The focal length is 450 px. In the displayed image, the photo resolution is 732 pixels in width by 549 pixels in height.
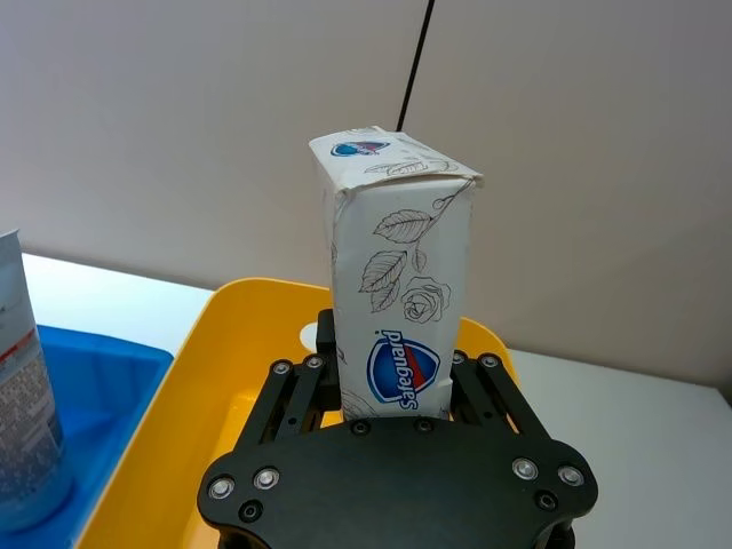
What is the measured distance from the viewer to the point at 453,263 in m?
0.110

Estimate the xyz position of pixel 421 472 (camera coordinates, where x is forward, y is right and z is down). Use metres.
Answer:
(0.107, 0.013, 0.048)

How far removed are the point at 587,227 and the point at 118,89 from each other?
400 mm

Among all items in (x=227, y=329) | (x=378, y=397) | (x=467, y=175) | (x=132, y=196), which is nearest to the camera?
(x=467, y=175)

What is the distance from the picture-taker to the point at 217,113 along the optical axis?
0.351 metres

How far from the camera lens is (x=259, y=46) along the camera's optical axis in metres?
0.320

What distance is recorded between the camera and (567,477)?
0.106 m

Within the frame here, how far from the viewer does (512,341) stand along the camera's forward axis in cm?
47.0

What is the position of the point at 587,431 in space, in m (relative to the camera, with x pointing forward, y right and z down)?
(0.389, 0.191, 0.139)

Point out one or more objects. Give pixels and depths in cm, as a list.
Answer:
- blue label [403, 370]: 12.3 cm

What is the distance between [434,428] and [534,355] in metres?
0.366

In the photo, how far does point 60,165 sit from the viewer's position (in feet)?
1.254

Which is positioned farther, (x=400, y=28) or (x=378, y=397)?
(x=400, y=28)

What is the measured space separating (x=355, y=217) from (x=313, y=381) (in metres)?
0.067

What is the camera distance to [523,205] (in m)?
0.378

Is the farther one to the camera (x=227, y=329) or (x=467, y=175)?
(x=227, y=329)

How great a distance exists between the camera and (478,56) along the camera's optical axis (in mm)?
313

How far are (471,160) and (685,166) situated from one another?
0.167 metres
